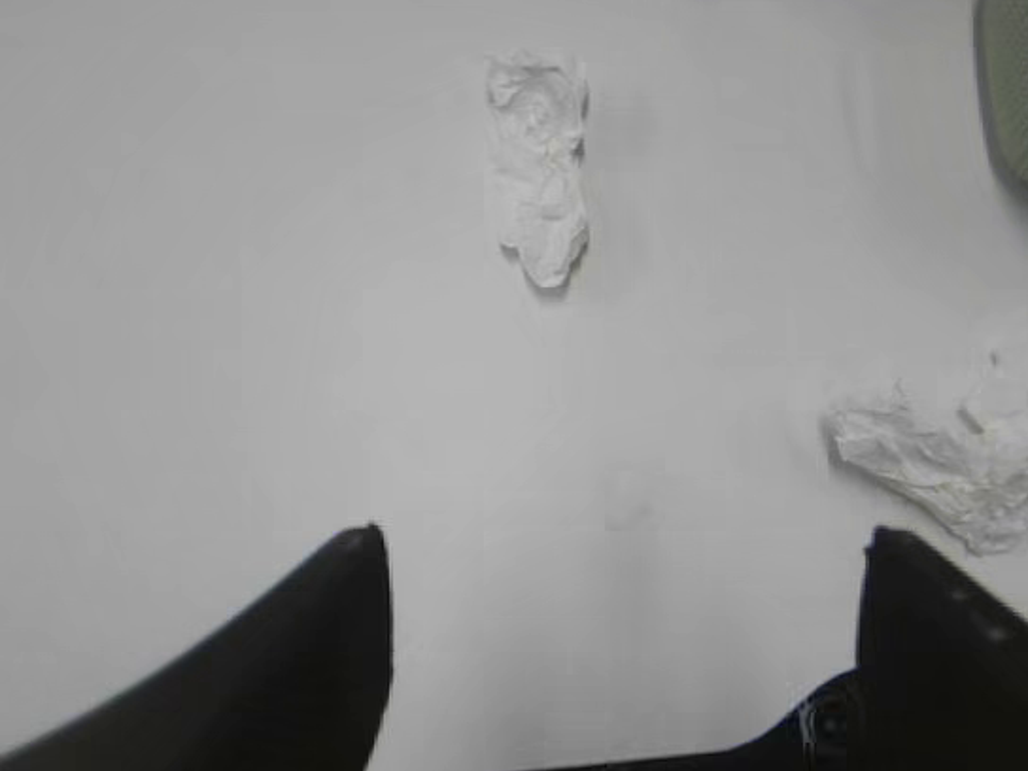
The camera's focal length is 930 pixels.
Input: Could a parallel gripper set to 90 millimetres close around the tissue at (x=535, y=91)?
Output: Yes
Input: The tissue at (x=535, y=91): how long? Reply in plain English.
Output: My estimate is 99 millimetres.
